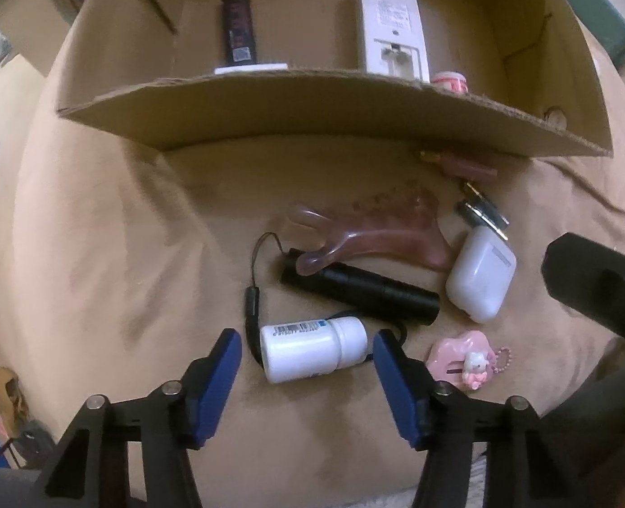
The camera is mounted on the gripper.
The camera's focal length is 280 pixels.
Taking depth into account, what's the distance between pixel column 306, row 243 and pixel column 510, row 272? Reply in plain English.
The distance of pixel column 306, row 243 from pixel column 510, row 272 is about 12.8 cm.
Camera distance of pixel column 156, row 199? Reply in plain English.
The z-distance from the camera to pixel column 156, row 199 is 13.9 cm.
Work out which of pixel column 450, row 47 and pixel column 454, row 348 is closer to the camera. Reply in plain English.
Between pixel column 450, row 47 and pixel column 454, row 348, the lens is nearest to pixel column 454, row 348.
Depth of pixel column 316, row 175 from the viewer? Reply in plain English.
Seen from the camera, pixel column 316, row 175 lies at a depth of 14.9 cm.
Not the pixel distance, the real one: how far is pixel column 128, row 379 from pixel column 316, row 175? Reply in plain English.
As the crow flies, pixel column 128, row 379 to pixel column 316, row 175 is 16.4 cm.
Tell me the distance between the camera and pixel column 510, row 272. Reply in plain English.
From the lens, pixel column 510, row 272 is about 14.2 cm away.
how far is it pixel column 454, row 348 to pixel column 450, row 47
Reply in plain English.
Pixel column 454, row 348 and pixel column 450, row 47 sit about 22.1 cm from each other.
